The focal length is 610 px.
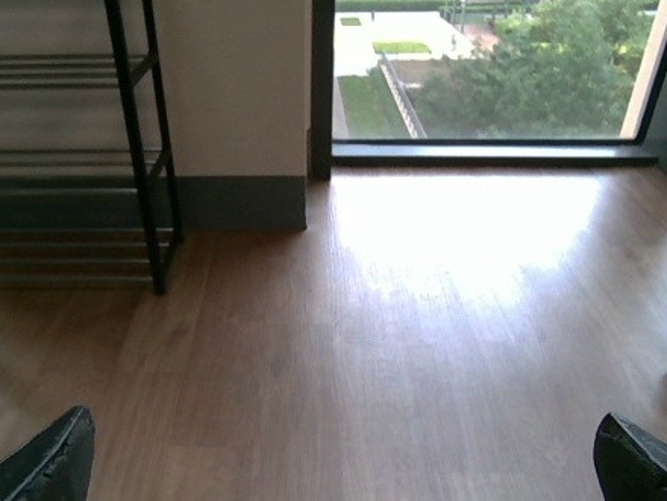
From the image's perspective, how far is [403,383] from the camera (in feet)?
2.81

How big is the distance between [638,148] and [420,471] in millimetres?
1250

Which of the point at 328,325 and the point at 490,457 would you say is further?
the point at 328,325

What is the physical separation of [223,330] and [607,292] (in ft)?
2.21

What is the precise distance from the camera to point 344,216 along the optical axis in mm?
1332

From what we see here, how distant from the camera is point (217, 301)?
3.380 feet

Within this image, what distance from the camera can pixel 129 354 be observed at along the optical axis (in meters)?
0.89

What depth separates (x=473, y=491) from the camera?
2.299ft

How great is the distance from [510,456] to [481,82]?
3.405 feet

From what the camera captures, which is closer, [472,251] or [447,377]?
[447,377]

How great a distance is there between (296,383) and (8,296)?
0.56m

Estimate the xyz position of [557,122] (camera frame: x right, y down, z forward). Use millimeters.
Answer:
(565, -323, 1590)

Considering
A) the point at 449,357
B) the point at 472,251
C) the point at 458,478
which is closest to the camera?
the point at 458,478

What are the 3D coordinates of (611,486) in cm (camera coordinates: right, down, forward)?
(4.3, 3.7, 9.4)

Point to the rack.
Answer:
[9,73]

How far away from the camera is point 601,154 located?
158.9 centimetres

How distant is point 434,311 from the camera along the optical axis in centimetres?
101.3

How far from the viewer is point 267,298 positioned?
3.408 feet
